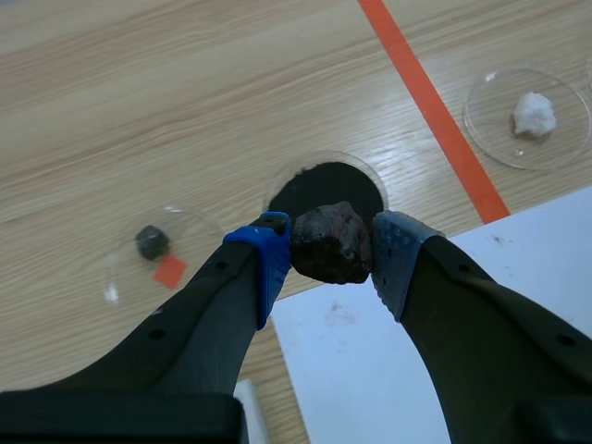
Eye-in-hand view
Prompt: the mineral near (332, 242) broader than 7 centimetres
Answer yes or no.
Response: No

